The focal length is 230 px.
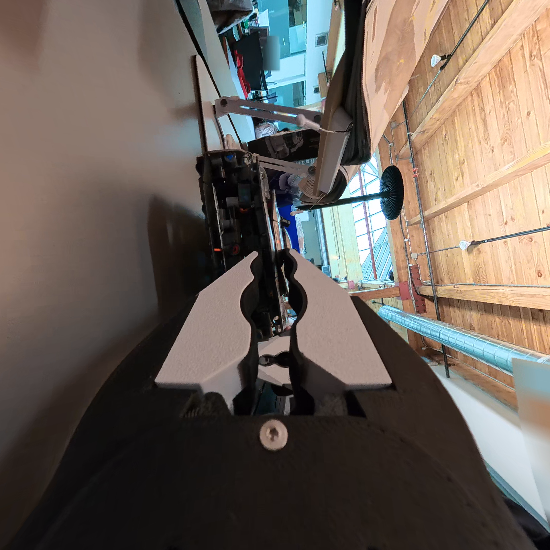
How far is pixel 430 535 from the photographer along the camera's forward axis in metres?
0.037

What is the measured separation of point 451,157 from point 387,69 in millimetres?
4168

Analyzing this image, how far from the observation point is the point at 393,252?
4.403 meters

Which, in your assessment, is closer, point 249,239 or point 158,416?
point 158,416

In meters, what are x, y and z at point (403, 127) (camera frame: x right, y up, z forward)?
(2.409, 2.763, 4.317)

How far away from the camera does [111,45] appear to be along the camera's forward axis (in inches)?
5.55

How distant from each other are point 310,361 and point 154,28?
0.966ft

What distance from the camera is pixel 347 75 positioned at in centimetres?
22.9

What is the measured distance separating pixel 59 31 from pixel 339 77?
223 mm

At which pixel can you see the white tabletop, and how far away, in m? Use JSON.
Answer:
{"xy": [89, 149], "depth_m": 0.114}

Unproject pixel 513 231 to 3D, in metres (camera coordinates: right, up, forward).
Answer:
(2.618, 0.483, 2.534)

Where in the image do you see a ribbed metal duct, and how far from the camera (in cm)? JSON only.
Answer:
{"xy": [446, 333], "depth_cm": 260.1}

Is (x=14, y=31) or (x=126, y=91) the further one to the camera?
(x=126, y=91)

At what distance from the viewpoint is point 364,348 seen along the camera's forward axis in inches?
2.86

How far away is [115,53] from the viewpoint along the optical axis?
0.471 ft

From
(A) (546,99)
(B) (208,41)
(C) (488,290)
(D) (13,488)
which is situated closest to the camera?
(D) (13,488)

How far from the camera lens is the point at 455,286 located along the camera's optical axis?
3300 mm

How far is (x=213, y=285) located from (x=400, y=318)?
4.281 meters

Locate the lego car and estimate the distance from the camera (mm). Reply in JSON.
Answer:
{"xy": [238, 214], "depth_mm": 143}

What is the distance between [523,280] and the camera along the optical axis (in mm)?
2502
